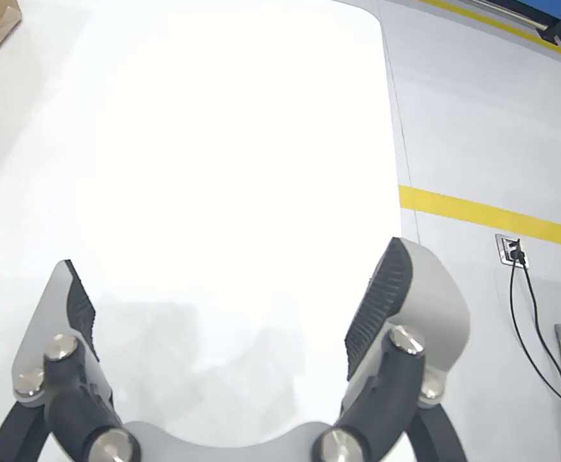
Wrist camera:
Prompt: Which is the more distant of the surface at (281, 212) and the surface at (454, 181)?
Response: the surface at (454, 181)

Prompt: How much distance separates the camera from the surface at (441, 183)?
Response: roughly 4.2 ft

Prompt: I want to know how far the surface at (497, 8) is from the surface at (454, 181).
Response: roughly 6.2 ft

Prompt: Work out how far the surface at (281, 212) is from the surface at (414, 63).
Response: roughly 5.9 ft

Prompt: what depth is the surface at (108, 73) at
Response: roughly 0.8 ft

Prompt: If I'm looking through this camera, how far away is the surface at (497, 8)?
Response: roughly 7.3 ft

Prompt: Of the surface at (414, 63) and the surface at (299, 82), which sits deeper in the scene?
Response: the surface at (414, 63)

